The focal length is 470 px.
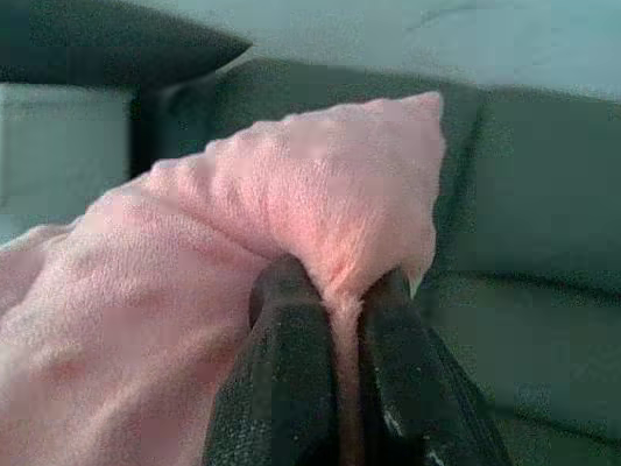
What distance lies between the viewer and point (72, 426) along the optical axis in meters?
0.071

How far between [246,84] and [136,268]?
896 millimetres

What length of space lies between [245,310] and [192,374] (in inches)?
0.78

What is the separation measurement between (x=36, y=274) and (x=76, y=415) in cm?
5.2

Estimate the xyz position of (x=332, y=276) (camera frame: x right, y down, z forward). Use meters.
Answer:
(0.004, 0.007, 0.080)

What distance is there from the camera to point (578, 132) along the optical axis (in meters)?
0.863

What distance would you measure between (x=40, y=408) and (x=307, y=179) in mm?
62

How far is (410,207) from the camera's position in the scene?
0.094 metres

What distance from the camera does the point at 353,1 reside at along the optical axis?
1005 mm

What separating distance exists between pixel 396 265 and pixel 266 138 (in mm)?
55

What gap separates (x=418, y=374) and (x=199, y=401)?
0.038 m

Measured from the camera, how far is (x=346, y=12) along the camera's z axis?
1014mm

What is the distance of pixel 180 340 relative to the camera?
3.47 inches

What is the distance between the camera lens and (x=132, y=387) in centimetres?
7.7

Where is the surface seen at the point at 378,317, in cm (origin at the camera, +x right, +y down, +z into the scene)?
(1.0, 1.2, 7.0)

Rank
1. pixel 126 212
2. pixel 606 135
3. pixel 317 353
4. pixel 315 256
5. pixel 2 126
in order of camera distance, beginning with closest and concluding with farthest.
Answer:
pixel 317 353 < pixel 315 256 < pixel 126 212 < pixel 2 126 < pixel 606 135

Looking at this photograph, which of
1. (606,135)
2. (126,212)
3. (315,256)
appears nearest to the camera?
(315,256)

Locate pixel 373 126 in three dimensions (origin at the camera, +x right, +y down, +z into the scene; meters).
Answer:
(0.017, -0.029, 0.132)

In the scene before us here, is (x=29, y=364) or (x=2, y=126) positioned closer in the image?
(x=29, y=364)

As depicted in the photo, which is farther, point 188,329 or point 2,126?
point 2,126

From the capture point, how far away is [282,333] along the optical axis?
0.066 meters

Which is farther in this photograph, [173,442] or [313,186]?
[313,186]

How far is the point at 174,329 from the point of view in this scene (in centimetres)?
9.0
